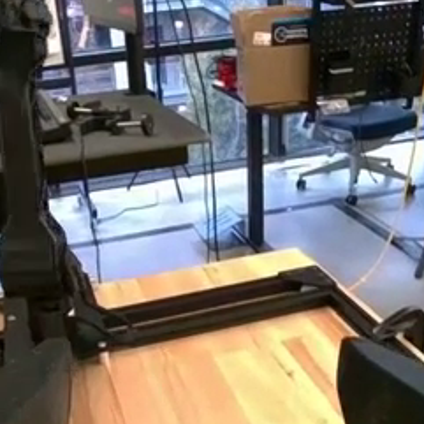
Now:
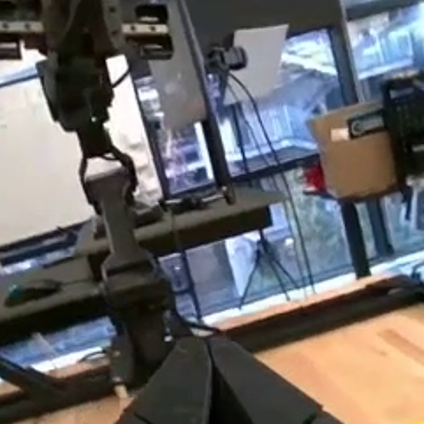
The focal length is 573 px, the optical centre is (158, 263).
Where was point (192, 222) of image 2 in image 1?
[104, 152]
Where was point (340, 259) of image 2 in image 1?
[234, 155]
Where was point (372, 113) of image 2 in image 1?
[298, 22]
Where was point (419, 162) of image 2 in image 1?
[332, 84]
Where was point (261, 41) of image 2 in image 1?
out of view
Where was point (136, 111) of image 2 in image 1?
out of view
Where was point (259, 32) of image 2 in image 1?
out of view
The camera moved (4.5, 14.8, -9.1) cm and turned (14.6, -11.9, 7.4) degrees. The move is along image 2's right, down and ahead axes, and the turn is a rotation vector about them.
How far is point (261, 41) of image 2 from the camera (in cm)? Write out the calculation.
Match in image 1: out of view, so can't triangulate
Depth by eye ≈ 315.5 cm
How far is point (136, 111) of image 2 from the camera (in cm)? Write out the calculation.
Match in image 1: out of view, so can't triangulate
Depth by eye ≈ 325.9 cm
